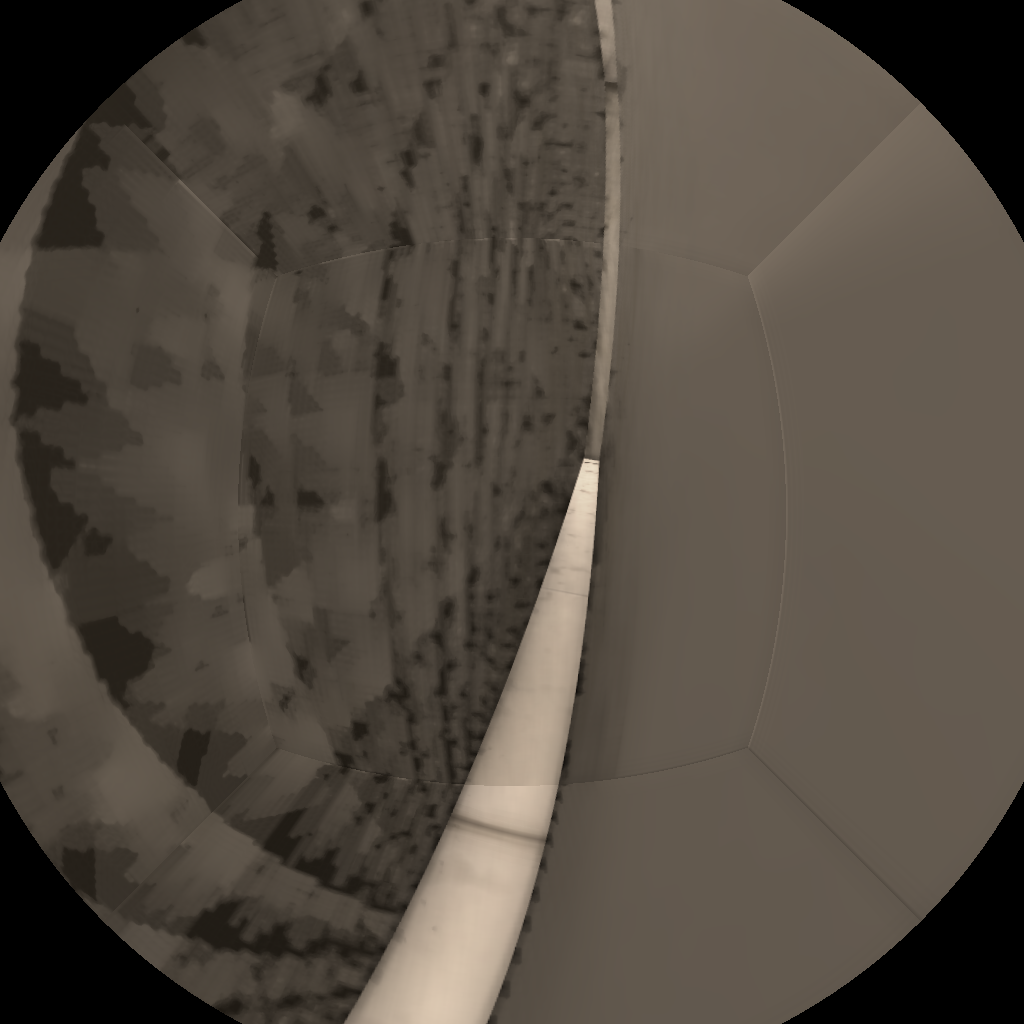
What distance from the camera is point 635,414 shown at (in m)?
0.254

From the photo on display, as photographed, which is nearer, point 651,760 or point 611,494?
point 651,760

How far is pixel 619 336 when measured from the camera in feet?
2.383

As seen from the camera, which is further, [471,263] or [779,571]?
[471,263]

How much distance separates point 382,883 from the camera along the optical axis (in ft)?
0.303

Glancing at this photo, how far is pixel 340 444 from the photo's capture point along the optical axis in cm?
6.8

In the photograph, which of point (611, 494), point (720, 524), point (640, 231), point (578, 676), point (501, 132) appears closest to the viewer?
point (720, 524)

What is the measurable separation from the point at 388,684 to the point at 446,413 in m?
0.095

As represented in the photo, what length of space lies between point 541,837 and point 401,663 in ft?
0.762

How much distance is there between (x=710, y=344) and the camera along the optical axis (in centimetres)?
7.5

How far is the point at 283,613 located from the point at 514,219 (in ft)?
0.646

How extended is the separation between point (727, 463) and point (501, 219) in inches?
5.83

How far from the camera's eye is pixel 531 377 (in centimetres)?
24.0

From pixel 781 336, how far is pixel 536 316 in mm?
218

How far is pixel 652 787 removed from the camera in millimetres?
56

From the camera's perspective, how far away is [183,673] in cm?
3.2

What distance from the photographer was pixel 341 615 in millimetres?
75

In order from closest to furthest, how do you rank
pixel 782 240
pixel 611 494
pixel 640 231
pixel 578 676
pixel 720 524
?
1. pixel 782 240
2. pixel 720 524
3. pixel 640 231
4. pixel 578 676
5. pixel 611 494

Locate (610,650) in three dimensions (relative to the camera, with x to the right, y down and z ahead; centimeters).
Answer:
(5.5, 7.8, 18.0)

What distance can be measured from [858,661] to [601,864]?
0.322 feet

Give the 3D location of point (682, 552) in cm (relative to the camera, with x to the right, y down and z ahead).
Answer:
(4.6, 1.1, 8.6)

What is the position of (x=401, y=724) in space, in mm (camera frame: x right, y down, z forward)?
(-43, 82, 113)

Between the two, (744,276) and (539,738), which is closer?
(744,276)
